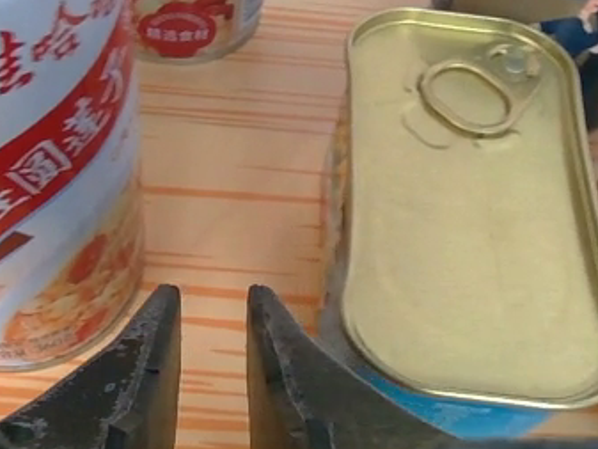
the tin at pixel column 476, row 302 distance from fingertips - 54 mm.
